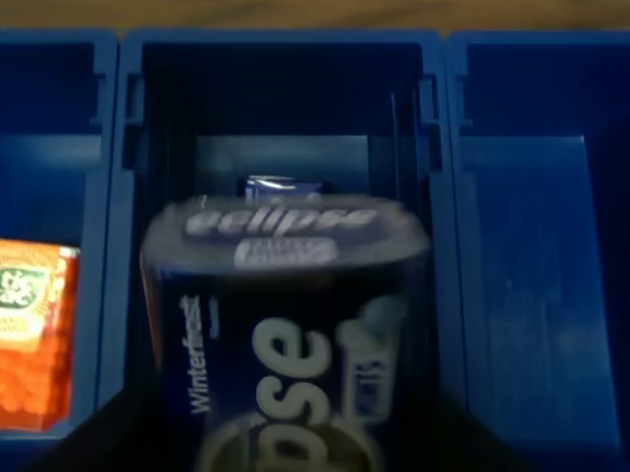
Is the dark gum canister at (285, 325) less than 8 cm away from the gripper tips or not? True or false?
true
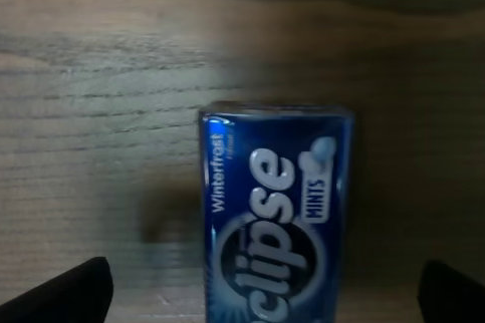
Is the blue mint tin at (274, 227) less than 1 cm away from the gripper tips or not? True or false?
false
